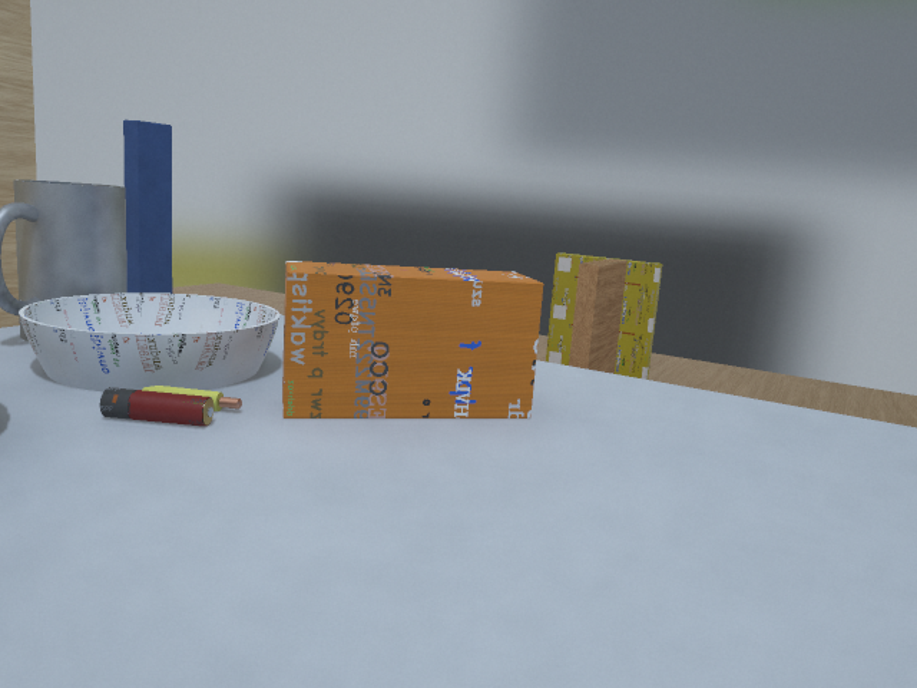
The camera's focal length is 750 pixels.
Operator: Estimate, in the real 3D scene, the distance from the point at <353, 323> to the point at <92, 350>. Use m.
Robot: about 0.137 m
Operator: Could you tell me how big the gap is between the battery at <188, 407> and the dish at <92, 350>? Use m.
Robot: about 0.028 m
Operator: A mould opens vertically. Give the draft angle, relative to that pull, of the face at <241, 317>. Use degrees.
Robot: about 17 deg
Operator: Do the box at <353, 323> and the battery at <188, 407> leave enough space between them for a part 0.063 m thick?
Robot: no
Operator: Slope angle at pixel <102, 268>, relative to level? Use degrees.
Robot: about 90 deg
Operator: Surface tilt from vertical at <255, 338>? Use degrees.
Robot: about 15 deg
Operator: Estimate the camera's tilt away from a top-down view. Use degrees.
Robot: about 79 deg
